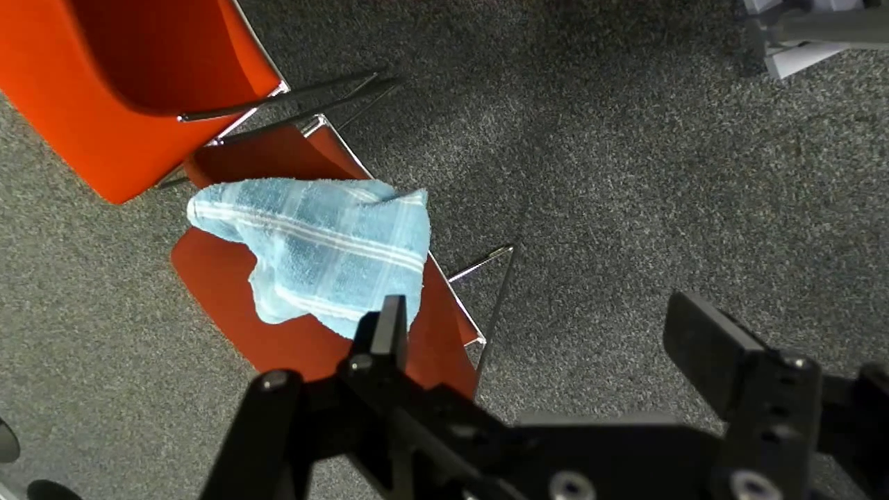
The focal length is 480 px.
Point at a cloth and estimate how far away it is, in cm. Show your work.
Location: (335, 233)
Edge pixels: (306, 313), (309, 181)
Apparent span = sqrt((309 - 306)**2 + (313 - 181)**2) = 132 px
Actual span ~ 11.4 cm
Distance = focal length * actual span / apparent span = 480 * 11.4 / 132 = 41.5 cm
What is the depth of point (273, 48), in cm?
111.4
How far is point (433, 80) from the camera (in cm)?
106.7
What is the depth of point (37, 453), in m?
2.017
